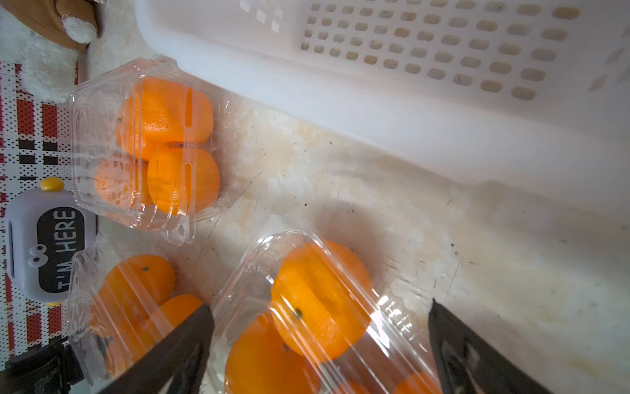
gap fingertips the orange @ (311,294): 5 cm
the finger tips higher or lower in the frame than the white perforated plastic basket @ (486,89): Lower
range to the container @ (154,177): 23 cm
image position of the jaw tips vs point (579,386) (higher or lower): Higher
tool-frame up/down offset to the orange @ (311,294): 3 cm down
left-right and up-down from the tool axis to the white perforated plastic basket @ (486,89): 10 cm to the right / 8 cm up
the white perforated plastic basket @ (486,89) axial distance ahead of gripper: 9 cm
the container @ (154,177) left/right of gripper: Left
